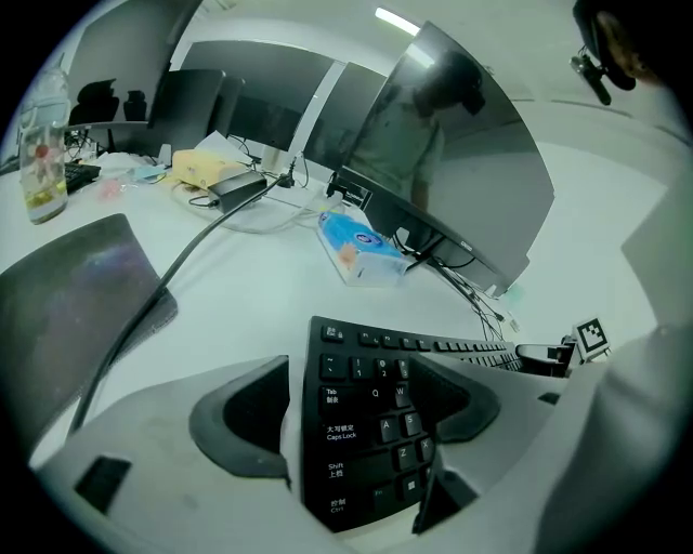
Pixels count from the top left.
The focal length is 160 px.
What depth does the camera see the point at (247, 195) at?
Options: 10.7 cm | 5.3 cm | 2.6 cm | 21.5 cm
21.5 cm
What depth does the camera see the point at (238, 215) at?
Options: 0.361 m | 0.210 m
0.210 m
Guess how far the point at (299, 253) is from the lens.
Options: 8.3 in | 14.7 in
8.3 in
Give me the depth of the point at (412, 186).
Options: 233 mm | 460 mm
233 mm
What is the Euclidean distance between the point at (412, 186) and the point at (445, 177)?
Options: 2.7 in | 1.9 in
2.7 in
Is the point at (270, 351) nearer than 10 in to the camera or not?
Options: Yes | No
Yes
